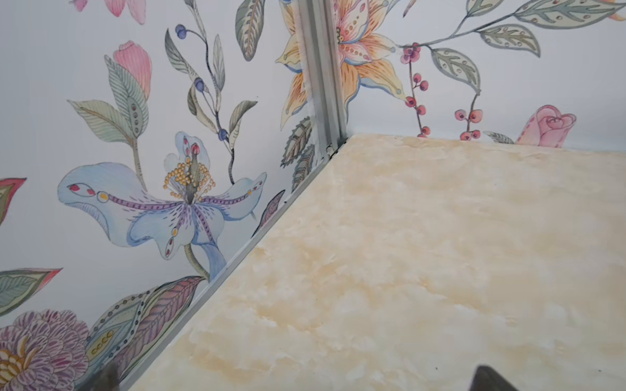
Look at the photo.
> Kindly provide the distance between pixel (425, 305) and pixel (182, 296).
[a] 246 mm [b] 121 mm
[a] 246 mm
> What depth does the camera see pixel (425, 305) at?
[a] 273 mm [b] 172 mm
[a] 273 mm
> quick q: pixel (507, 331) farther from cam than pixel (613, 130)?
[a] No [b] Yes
[a] No
